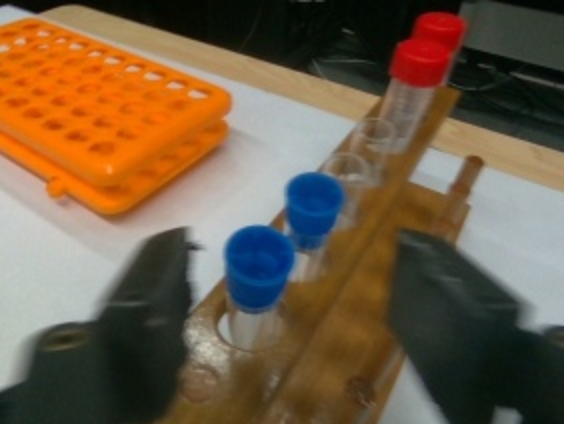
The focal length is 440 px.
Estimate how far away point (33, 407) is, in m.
0.053
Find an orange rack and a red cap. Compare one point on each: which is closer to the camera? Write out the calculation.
Orange rack: pixel (103, 119), depth ~ 28.8 cm
Red cap: pixel (421, 57), depth ~ 16.4 cm
Compare the depths: 16.4 < 28.8
Closer: red cap
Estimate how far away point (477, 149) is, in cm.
39.2
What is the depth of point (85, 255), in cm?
26.4
